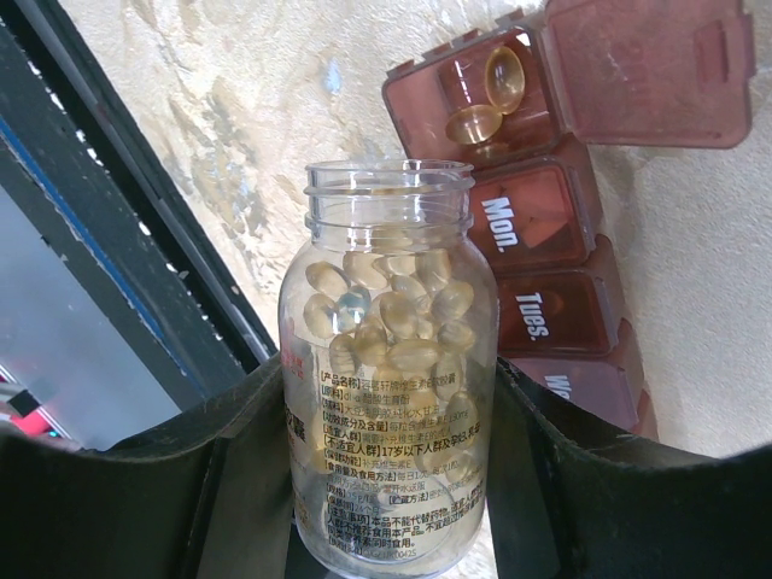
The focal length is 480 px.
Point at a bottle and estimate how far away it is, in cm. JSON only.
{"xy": [390, 304], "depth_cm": 8.9}
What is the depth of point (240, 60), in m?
0.156
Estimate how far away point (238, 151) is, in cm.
18.2
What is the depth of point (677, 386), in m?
0.148
